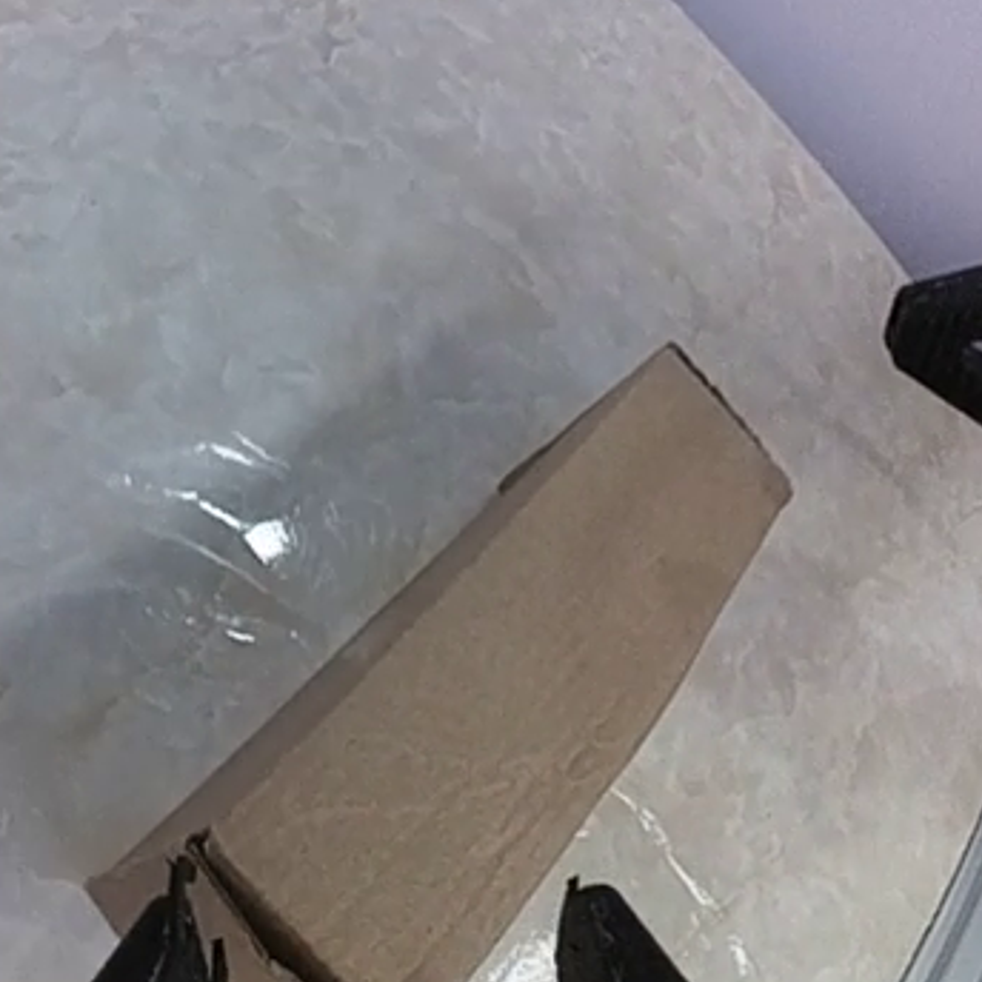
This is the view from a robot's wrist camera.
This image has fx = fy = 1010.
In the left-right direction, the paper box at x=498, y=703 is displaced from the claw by 2.3 centimeters right.
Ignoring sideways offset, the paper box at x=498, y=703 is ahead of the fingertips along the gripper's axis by 7.9 centimeters.
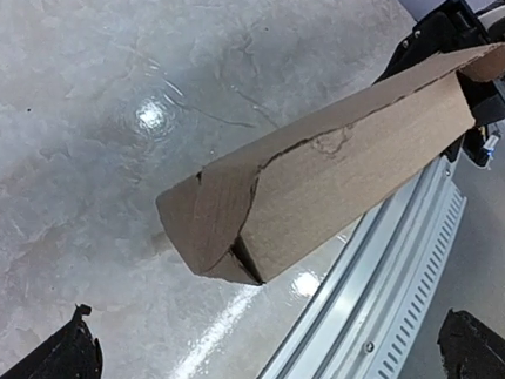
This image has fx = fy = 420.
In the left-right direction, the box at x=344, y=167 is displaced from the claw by 3.5 centimeters right.
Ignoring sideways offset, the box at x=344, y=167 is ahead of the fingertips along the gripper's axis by 9.2 centimeters.
